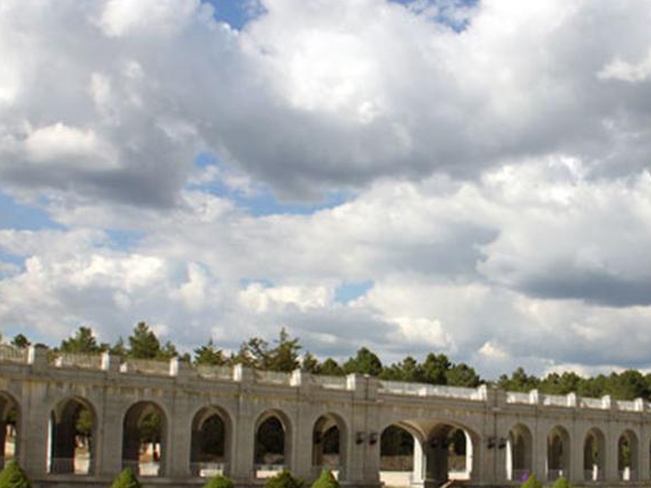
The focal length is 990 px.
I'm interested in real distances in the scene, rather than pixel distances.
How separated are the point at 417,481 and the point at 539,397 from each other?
9.77 metres

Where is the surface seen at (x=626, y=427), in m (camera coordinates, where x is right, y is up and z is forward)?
(20.99, -12.79, 68.11)

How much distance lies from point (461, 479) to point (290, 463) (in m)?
15.8

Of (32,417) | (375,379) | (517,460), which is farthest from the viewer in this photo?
(517,460)

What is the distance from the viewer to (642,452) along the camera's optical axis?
2723 inches

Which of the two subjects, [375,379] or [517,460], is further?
[517,460]

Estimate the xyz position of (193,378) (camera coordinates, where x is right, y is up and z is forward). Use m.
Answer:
(-6.38, -6.49, 47.12)

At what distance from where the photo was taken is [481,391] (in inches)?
2329

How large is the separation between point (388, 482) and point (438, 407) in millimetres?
13501

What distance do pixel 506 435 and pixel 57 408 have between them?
90.4 ft

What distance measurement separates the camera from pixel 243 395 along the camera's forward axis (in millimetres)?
48655

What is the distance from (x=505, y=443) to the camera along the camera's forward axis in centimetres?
6002

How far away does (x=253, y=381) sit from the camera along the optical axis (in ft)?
161

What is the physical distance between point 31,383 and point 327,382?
16.6 meters

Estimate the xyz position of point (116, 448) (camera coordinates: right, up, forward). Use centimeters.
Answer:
(-950, -929, 4415)

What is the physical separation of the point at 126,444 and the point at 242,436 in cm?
635

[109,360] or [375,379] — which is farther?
[375,379]

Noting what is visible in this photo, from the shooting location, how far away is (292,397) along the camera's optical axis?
50.5 m

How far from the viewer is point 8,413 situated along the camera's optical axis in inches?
2230

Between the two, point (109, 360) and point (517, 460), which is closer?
point (109, 360)

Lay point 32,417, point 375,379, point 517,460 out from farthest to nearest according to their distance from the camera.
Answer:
point 517,460, point 375,379, point 32,417

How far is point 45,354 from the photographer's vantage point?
4270 centimetres

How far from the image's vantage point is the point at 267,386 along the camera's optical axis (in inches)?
1956
